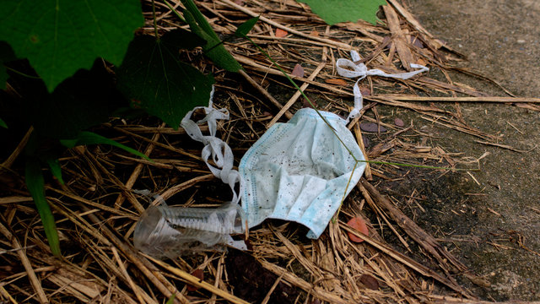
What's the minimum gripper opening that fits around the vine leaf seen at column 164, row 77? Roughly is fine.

9 centimeters

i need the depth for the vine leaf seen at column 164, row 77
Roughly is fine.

47 centimeters

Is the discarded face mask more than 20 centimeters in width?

nope

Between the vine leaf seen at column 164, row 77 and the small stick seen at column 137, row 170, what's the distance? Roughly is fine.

11 centimeters

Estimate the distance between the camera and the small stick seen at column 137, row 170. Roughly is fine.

53 centimeters

